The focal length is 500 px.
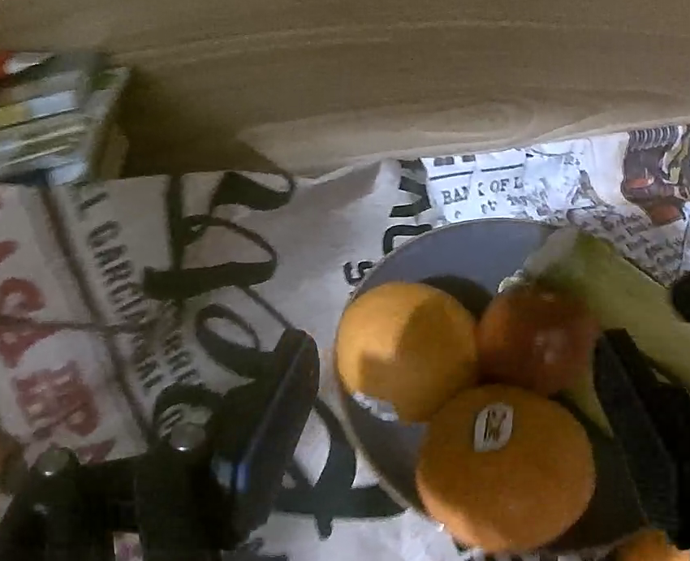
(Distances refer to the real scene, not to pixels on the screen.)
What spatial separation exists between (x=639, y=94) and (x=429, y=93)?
0.173m

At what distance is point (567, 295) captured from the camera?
0.613ft

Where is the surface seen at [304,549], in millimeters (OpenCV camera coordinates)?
(-23, 114, 190)

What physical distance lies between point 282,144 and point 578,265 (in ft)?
0.591

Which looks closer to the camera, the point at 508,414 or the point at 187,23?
the point at 508,414

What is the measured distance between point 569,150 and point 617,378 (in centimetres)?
27.8

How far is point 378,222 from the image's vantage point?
11.37 inches

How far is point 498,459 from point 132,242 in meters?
0.149

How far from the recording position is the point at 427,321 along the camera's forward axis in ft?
0.650

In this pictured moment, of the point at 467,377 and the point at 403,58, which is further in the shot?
the point at 403,58

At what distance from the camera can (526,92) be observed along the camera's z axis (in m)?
0.290

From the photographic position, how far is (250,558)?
0.188 meters

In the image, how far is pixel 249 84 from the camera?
0.828ft

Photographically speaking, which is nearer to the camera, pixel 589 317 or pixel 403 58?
pixel 589 317

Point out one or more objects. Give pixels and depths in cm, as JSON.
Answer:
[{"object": "grey plate", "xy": [450, 247], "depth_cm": 28.0}, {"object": "dark red fruit", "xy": [539, 340], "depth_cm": 17.3}, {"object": "sticker", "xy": [493, 426], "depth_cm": 15.5}]

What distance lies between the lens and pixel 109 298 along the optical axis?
0.607 feet

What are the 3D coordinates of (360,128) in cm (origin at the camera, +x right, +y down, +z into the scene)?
(0.7, -9.0, 29.0)

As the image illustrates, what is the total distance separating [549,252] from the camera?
20.3cm
